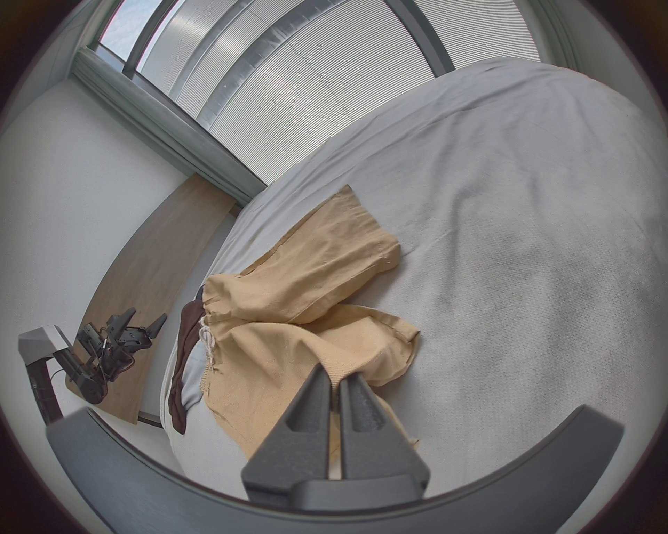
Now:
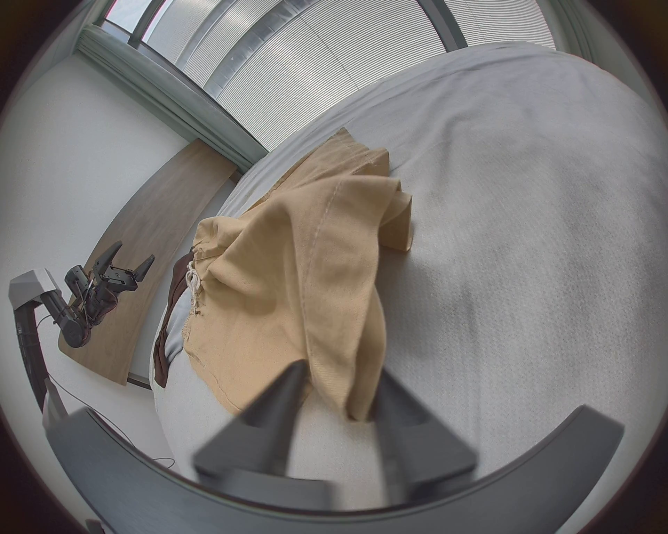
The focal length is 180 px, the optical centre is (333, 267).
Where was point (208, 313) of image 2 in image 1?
[228, 373]
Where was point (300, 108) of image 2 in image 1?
[295, 142]
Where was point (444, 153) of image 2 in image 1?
[452, 245]
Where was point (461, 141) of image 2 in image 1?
[468, 230]
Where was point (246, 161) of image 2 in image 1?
[244, 195]
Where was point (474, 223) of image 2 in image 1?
[474, 334]
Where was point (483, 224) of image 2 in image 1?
[482, 336]
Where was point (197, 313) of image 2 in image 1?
[215, 370]
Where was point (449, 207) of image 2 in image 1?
[455, 315]
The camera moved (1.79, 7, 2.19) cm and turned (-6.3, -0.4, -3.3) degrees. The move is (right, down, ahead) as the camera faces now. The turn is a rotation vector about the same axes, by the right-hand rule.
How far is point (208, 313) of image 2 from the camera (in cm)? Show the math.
Match in image 1: (228, 373)
Lens distortion: too large to triangulate
Estimated depth: about 27.7 cm
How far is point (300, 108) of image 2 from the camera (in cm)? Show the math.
Match in image 1: (295, 142)
Lens distortion: too large to triangulate
Estimated depth: about 90.7 cm
